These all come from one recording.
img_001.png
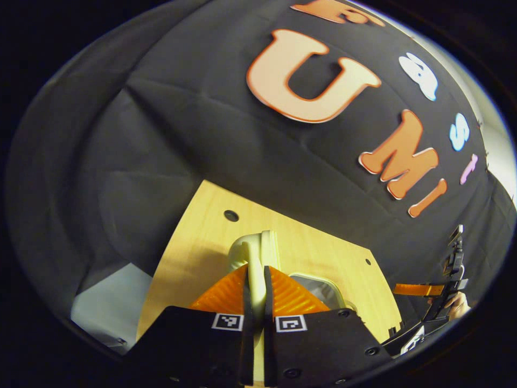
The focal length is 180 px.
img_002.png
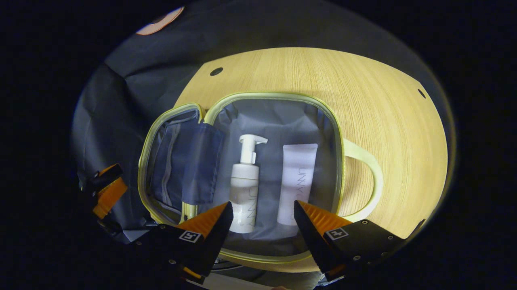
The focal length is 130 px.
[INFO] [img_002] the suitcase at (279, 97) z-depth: 8 inches.
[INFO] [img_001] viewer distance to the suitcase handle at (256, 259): 5 inches.
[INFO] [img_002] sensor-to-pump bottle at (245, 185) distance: 7 inches.
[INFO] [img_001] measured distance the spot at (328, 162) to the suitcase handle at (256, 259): 20 inches.
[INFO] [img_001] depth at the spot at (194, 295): 11 inches.
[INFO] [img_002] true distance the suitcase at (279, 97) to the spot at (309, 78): 7 inches.
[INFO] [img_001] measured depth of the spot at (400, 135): 16 inches.
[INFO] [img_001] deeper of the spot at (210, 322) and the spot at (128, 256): The spot at (128, 256).
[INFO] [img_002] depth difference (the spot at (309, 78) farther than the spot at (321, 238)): 9 inches.
